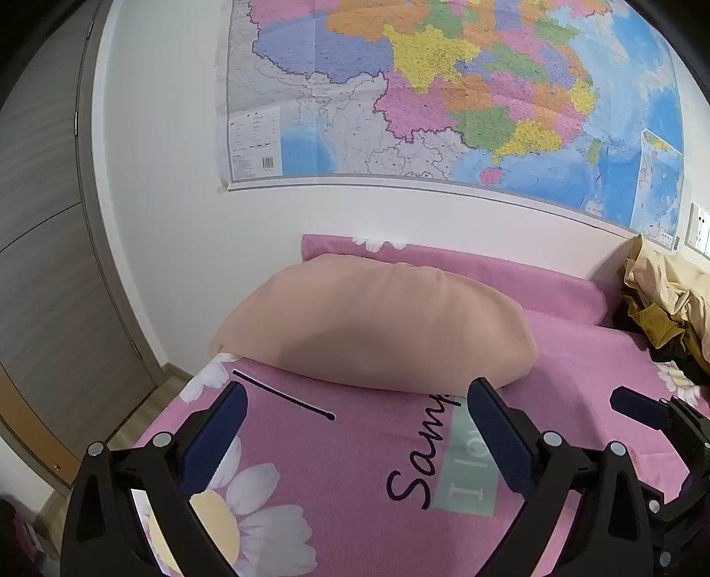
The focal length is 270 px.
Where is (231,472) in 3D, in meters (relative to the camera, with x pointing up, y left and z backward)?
(-0.129, 0.095, -0.163)

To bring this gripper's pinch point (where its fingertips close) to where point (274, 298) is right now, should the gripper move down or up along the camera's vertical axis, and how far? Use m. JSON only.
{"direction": "up", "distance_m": 0.041}

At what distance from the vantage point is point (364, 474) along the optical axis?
17.1 centimetres

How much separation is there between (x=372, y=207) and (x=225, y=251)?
39.3 cm

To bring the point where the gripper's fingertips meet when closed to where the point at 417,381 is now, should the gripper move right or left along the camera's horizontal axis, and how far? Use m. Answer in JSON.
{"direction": "right", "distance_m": 0.055}

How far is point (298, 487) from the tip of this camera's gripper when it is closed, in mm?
110

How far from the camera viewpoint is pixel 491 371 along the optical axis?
22.4 cm

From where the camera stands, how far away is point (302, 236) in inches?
19.80

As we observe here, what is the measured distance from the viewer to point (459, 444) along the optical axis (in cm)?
18.8

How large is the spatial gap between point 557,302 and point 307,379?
401 mm

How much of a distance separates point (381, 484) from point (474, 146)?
433 millimetres

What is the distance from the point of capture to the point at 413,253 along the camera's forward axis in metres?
0.43

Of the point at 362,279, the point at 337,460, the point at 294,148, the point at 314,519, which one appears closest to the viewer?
the point at 314,519

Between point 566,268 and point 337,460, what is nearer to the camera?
point 337,460

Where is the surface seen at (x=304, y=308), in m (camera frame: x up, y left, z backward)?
(-0.005, 0.054, -0.282)

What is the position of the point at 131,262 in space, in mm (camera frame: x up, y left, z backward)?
(172, 942, -839)

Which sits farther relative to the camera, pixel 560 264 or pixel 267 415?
pixel 560 264

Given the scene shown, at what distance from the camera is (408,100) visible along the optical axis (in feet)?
1.07

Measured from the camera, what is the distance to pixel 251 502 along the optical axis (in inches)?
5.66

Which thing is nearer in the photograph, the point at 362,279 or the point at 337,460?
the point at 337,460

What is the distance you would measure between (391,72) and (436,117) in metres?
0.10

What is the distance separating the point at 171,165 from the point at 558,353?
897 millimetres

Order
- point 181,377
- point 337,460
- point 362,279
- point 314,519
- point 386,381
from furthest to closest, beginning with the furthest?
point 181,377 → point 362,279 → point 386,381 → point 337,460 → point 314,519

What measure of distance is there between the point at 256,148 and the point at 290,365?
0.43m

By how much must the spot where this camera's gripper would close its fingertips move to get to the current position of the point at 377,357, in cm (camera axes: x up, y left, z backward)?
(-1.4, -2.0, -10.9)

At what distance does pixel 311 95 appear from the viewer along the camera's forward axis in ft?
1.18

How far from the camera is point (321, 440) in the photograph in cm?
19.6
